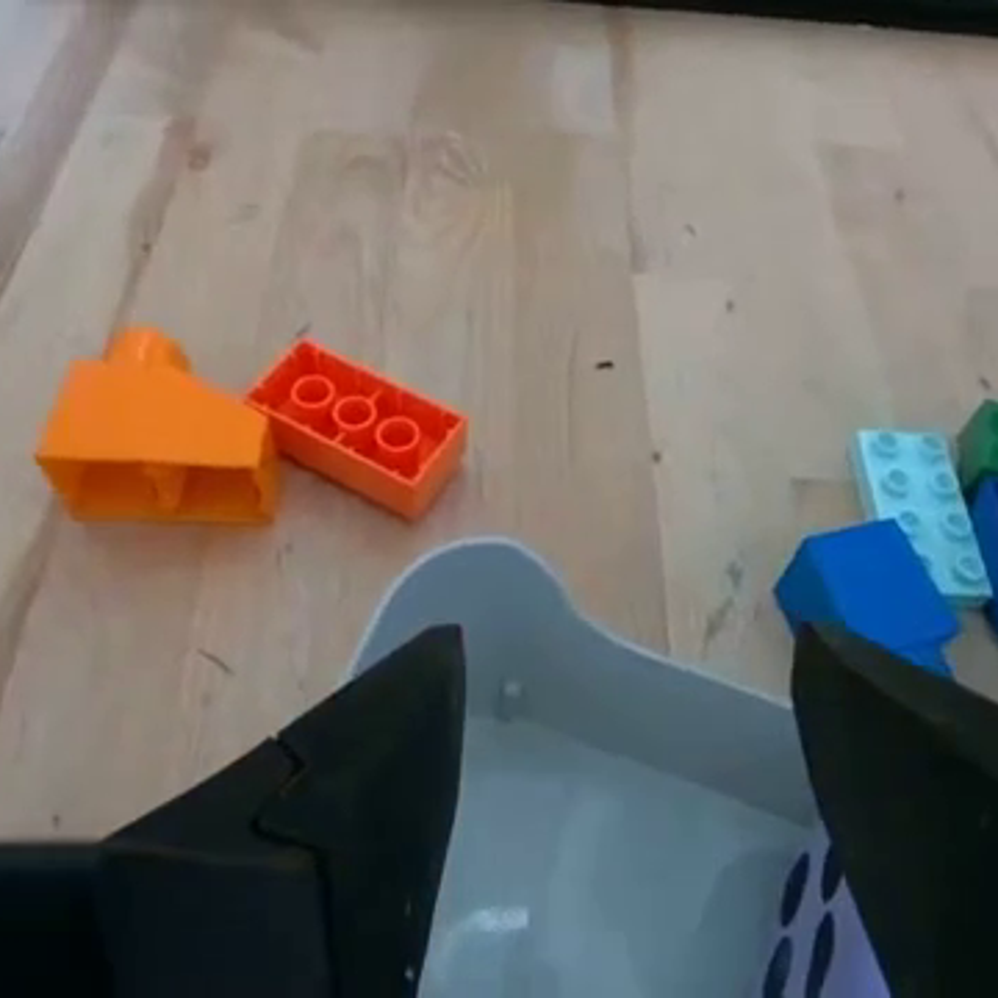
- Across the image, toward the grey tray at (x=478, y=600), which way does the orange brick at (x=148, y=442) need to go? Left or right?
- Right.
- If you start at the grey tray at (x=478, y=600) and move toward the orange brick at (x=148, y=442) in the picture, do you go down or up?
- Up.
